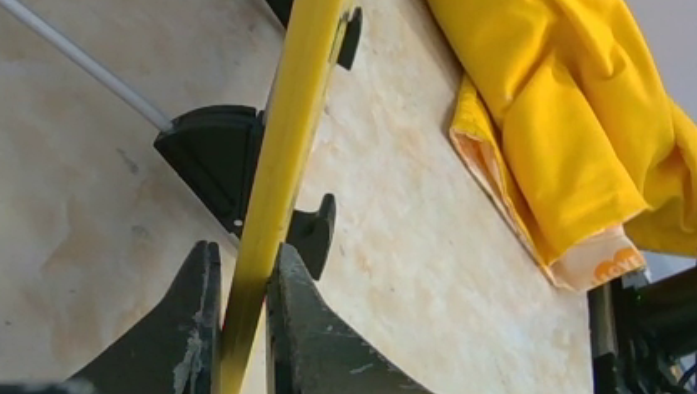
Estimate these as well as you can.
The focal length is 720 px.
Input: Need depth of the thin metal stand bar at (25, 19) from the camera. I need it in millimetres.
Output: 219 millimetres.
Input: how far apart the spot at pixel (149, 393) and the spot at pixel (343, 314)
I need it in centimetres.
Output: 22.5 centimetres.
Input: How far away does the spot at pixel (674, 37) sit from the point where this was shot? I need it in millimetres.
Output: 837 millimetres.
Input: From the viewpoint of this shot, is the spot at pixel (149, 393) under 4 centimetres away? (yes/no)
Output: No.
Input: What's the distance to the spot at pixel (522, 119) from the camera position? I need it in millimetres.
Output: 550 millimetres.
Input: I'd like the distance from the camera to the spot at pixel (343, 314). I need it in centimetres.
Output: 29.9 centimetres.
